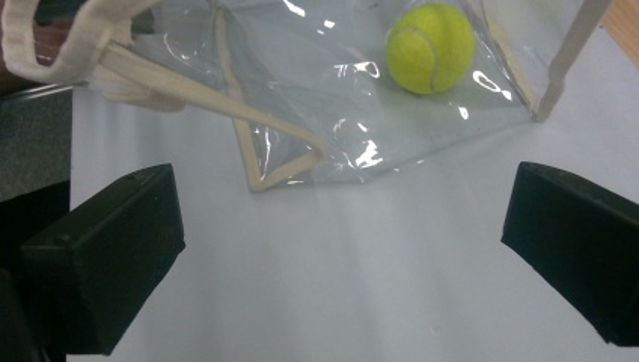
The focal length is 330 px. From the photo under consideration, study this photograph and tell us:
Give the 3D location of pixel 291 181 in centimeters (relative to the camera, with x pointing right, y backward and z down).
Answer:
(-2.2, -26.2, 0.1)

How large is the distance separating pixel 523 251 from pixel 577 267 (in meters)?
0.014

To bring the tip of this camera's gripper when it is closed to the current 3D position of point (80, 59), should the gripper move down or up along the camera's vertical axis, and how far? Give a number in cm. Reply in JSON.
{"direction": "up", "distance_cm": 5.0}

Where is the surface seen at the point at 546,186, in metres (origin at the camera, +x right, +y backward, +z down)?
(0.053, -0.076, 0.001)

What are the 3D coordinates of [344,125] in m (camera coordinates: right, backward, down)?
(0.022, -0.280, -0.047)

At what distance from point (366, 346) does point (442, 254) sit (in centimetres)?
8.3

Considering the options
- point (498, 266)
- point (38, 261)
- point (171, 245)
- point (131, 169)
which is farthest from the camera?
point (131, 169)

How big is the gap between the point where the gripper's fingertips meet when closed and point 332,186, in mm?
147

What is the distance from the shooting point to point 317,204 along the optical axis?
25.4cm

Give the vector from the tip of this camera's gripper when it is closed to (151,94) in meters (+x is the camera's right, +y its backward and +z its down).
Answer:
(-0.086, -0.038, -0.046)

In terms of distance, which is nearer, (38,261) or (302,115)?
(38,261)

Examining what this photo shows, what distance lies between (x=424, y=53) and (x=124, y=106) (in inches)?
10.45

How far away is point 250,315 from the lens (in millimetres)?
226

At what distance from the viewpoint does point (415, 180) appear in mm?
257

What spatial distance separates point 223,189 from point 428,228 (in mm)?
161

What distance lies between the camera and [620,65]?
285mm

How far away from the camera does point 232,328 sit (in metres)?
0.224

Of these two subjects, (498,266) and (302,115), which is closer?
(498,266)

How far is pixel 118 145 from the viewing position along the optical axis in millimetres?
285

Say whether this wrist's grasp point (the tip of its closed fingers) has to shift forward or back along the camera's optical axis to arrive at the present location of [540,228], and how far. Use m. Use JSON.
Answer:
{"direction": "back", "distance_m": 0.034}

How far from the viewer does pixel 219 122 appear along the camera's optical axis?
0.937ft

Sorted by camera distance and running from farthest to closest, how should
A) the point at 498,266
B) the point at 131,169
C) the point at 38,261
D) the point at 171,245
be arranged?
1. the point at 131,169
2. the point at 498,266
3. the point at 171,245
4. the point at 38,261

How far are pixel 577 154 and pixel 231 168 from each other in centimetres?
27.7

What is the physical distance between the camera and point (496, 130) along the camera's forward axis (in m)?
0.270

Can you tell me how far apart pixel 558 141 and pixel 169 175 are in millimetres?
295

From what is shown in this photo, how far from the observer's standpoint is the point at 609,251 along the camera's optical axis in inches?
2.52

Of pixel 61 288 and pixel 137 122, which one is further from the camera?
pixel 137 122
